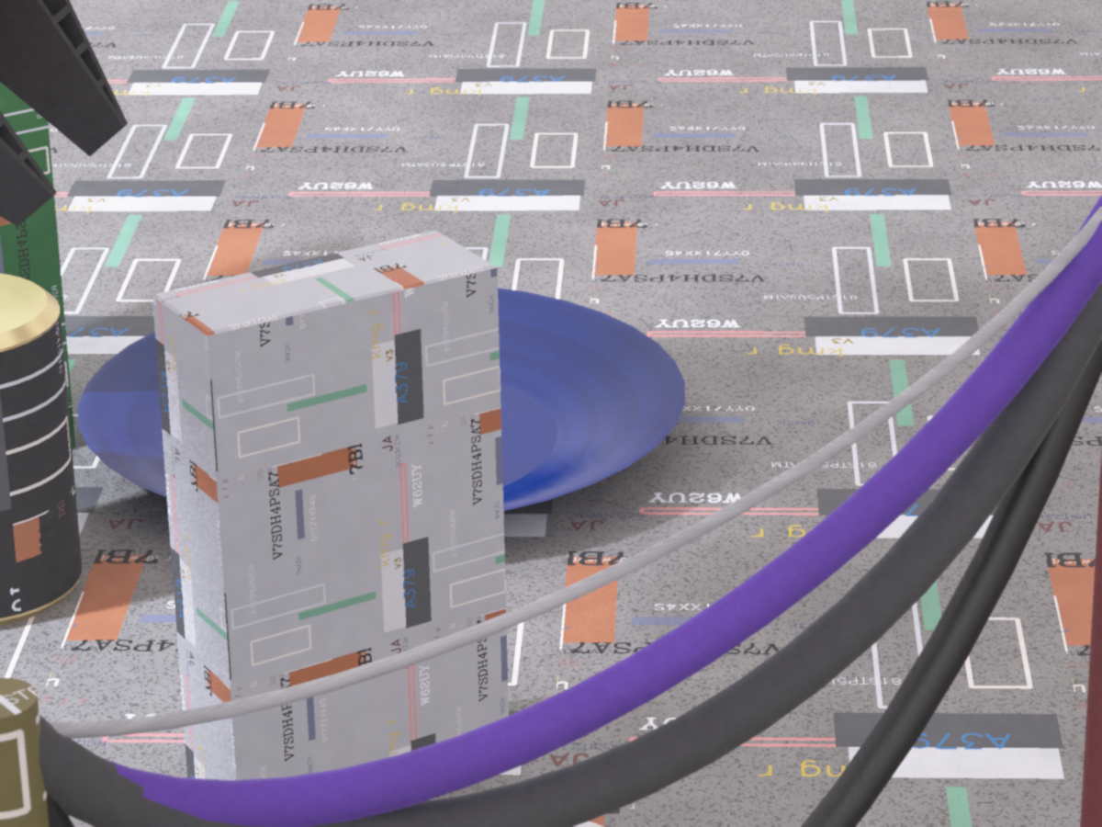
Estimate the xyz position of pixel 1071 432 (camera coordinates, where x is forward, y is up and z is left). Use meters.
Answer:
(0.717, -0.004, -0.116)

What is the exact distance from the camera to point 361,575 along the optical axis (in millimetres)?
998

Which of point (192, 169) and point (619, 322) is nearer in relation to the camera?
point (619, 322)

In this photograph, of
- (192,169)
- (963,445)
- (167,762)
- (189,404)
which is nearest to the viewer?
(963,445)

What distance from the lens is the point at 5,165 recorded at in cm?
95.2

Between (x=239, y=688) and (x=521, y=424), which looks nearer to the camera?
(x=239, y=688)

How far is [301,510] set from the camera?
3.209 feet

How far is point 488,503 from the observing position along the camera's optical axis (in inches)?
39.94

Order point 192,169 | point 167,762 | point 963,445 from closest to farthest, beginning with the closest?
point 963,445 → point 167,762 → point 192,169

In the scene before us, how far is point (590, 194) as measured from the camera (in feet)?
5.054

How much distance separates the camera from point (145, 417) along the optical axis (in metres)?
1.276

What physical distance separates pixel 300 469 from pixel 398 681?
3.42 inches

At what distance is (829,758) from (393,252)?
220 millimetres

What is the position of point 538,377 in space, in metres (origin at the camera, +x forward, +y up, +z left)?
(1.321, 0.015, 0.005)

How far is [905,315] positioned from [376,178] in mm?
302

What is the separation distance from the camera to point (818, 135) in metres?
1.613

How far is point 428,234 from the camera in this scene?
1010mm

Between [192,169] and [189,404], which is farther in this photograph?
[192,169]

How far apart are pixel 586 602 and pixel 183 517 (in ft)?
0.688

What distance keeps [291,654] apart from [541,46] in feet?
2.667

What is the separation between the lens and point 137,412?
4.191 ft

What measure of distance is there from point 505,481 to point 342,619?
0.804 ft

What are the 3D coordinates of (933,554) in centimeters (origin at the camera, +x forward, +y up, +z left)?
(70.1, -3.1, -8.3)
